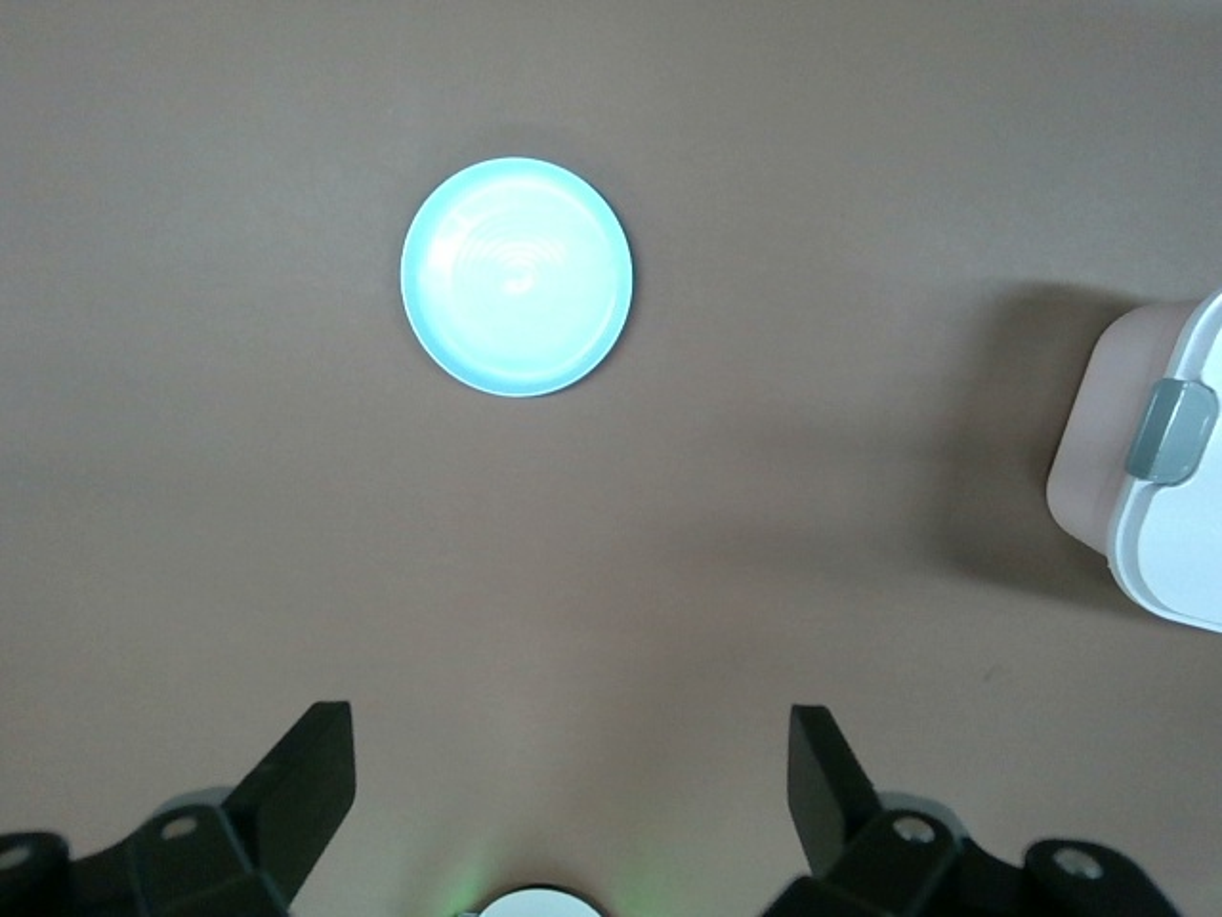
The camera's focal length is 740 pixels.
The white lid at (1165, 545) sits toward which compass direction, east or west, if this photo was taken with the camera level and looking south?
west
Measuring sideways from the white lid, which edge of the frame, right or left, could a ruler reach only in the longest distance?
left
